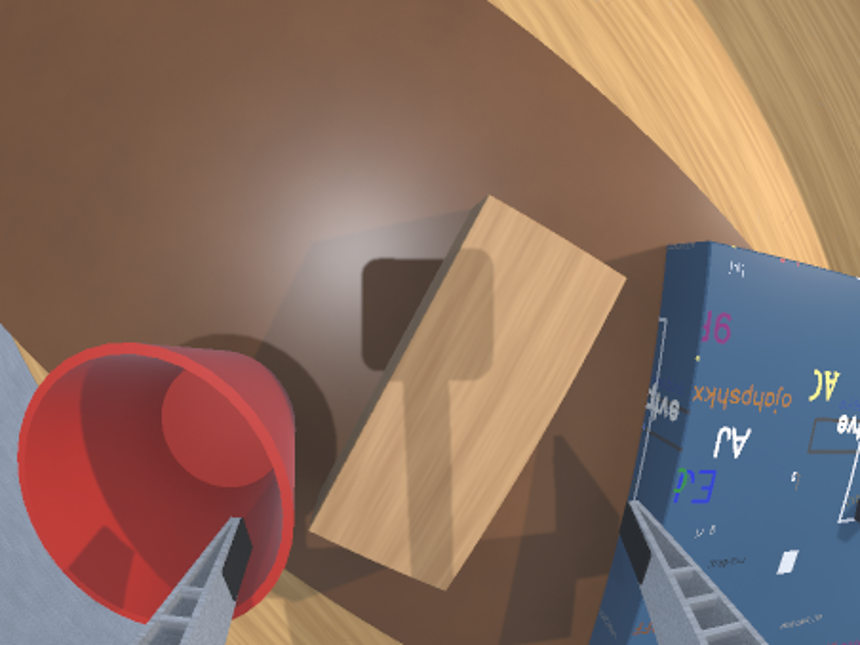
gripper centering move for the block at (x=465, y=394) ... 1.2 centimeters to the right, 0.8 centimeters up
left/right shift for the cup at (x=158, y=469) ... 11.0 centimeters to the left
fingertip-to-box at (x=788, y=461) distance ... 17.2 centimeters
the cup at (x=158, y=469) forward distance from tips along the tool axis ... 5.8 centimeters
L/R of pixel (x=687, y=276) w.r.t. gripper ... right
